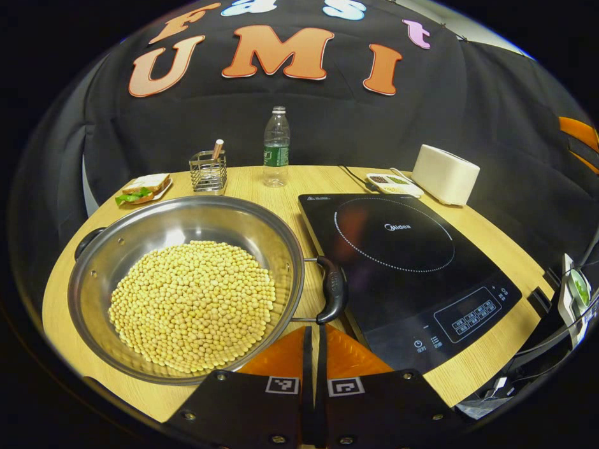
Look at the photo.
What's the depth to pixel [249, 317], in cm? 18.8 centimeters
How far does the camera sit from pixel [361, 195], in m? 0.383 meters
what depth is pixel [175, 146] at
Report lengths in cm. 63.8 centimeters
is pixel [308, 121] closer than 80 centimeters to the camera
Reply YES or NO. YES
